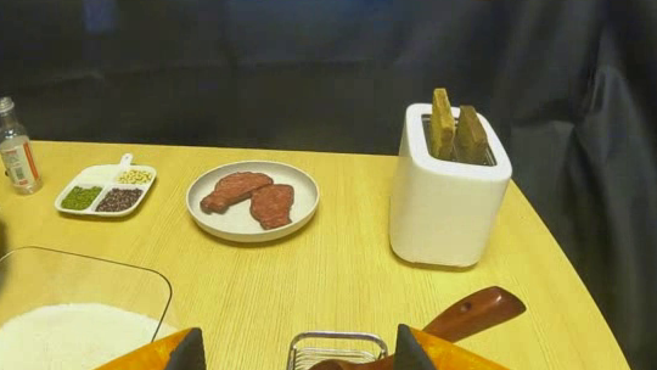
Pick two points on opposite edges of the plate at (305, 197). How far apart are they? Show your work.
Physical size ≈ 20.4 cm
Edge pixels: (187, 206), (319, 197)
Size in pixels = √((319 − 187)² + (206 − 197)²) = 132 px
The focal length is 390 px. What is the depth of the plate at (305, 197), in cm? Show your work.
Distance = focal length × physical size ÷ size in pixels = 390 × 20.4 ÷ 132 = 60.3 cm
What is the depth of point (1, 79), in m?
0.734
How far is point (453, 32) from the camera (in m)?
0.741
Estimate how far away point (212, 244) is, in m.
0.515
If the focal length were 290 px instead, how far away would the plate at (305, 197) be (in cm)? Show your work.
Distance = focal length × physical size ÷ size in pixels = 290 × 20.4 ÷ 132 = 44.8 cm
